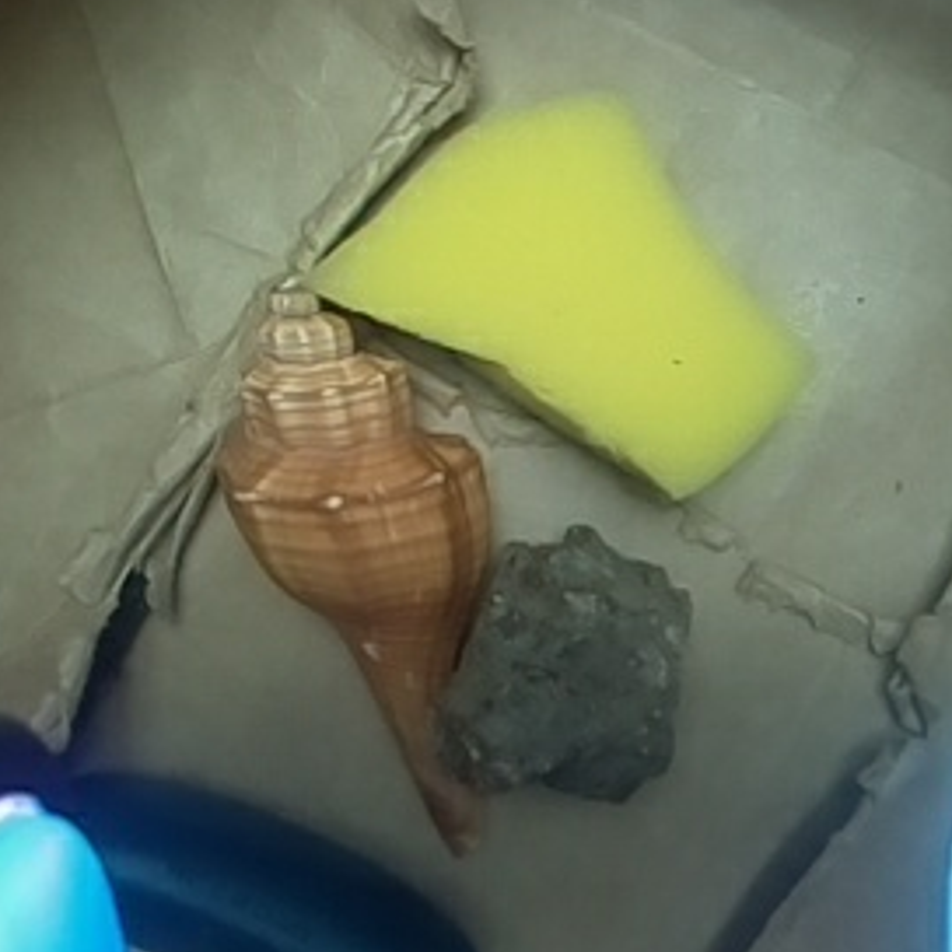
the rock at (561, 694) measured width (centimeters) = 2.8
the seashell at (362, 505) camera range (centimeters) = 14.5
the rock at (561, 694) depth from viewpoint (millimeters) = 147
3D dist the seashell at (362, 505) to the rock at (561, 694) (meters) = 0.035
